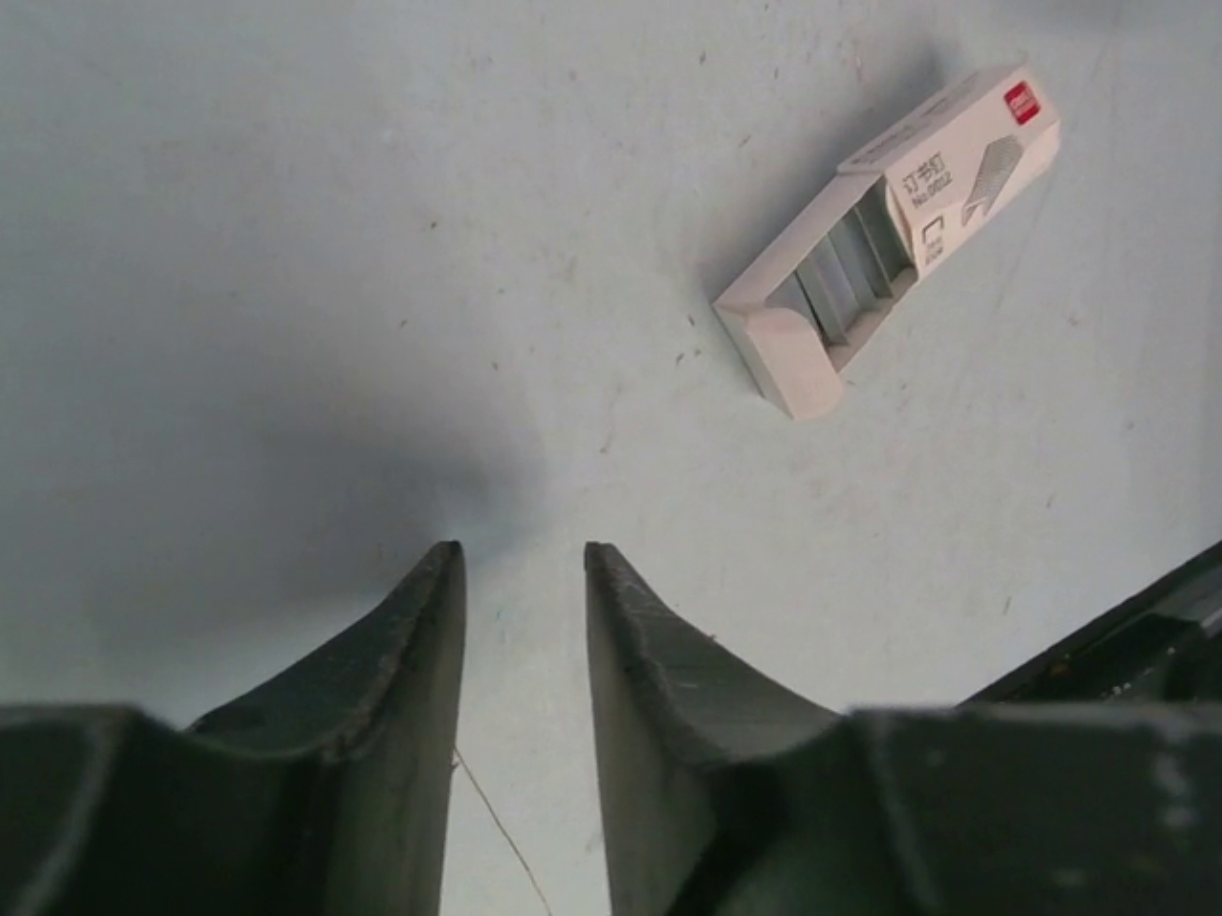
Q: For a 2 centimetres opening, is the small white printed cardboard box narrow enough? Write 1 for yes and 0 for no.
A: 0
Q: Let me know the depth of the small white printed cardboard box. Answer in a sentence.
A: It's 18.2 centimetres away.
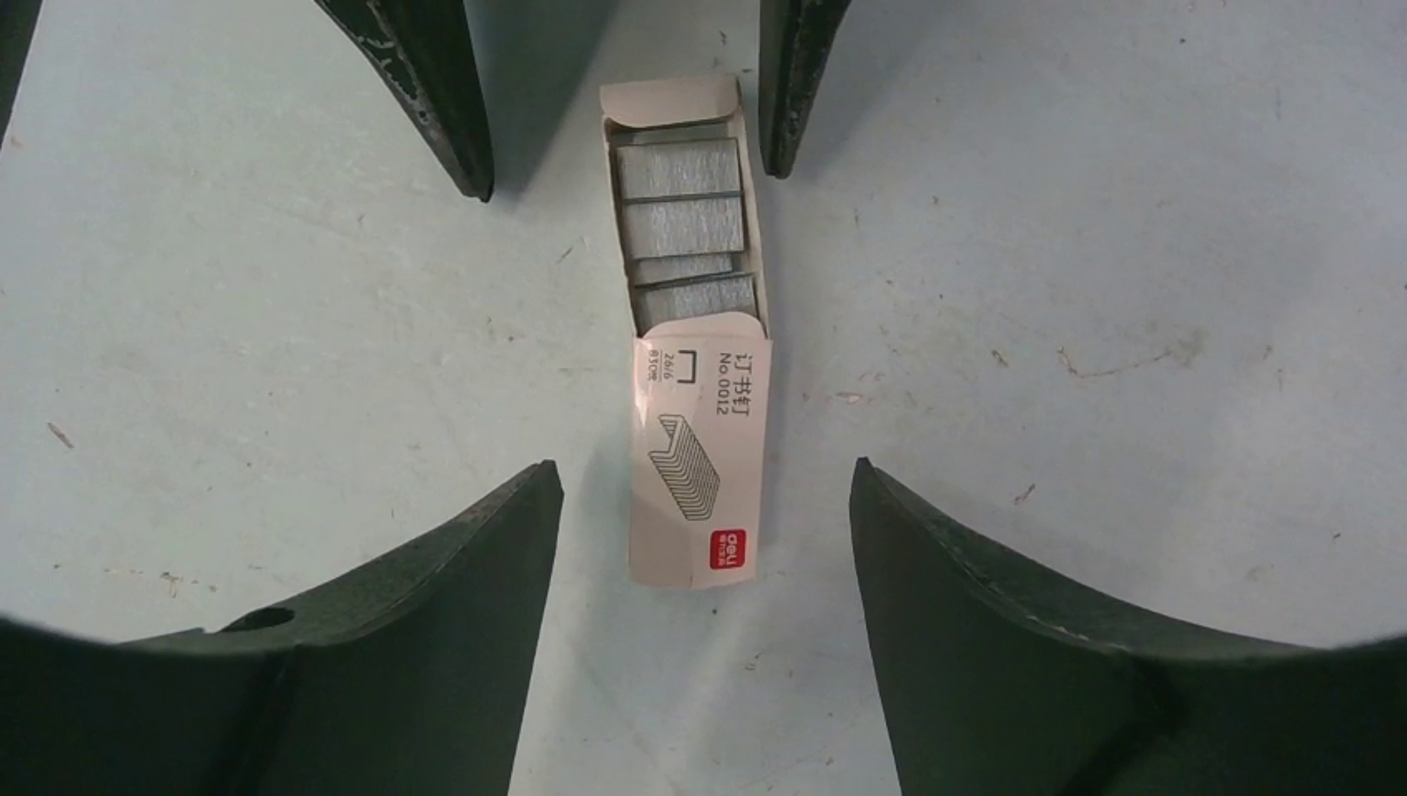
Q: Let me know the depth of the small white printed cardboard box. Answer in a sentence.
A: It's 15.0 centimetres away.
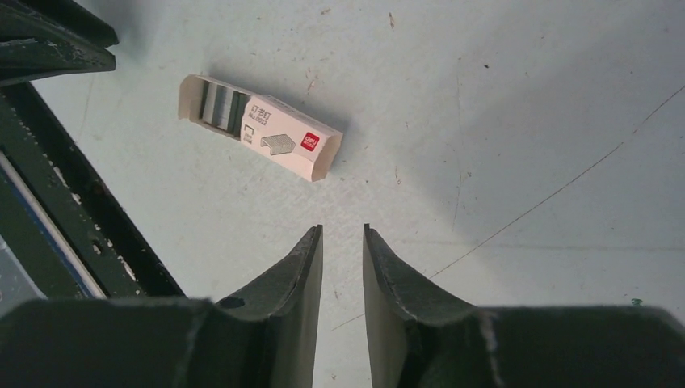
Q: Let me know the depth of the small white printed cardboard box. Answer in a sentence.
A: It's 19.0 centimetres away.
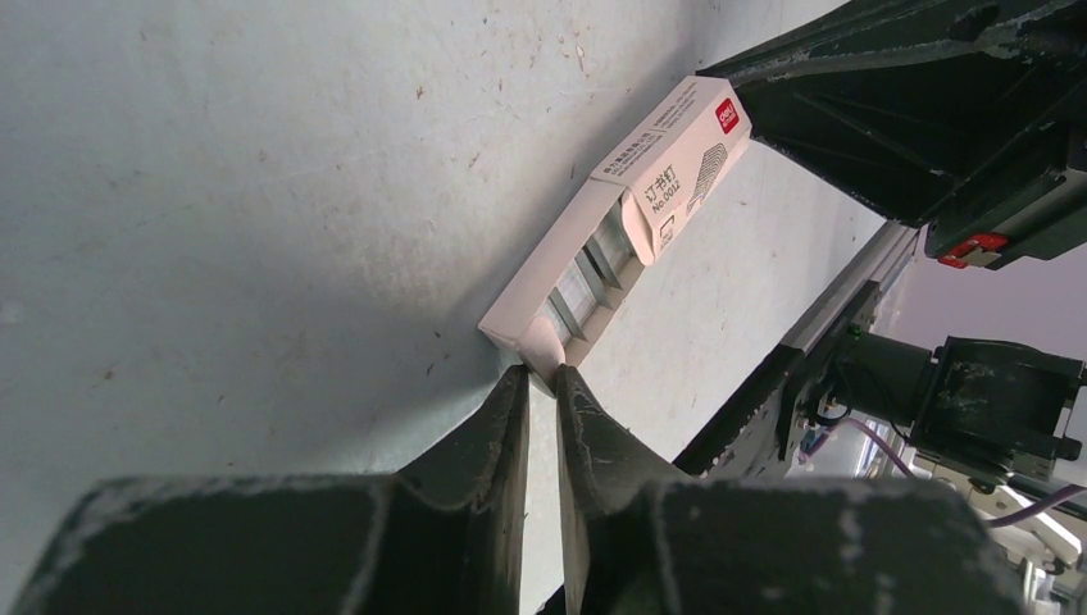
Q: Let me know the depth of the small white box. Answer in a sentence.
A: It's 14.7 centimetres away.
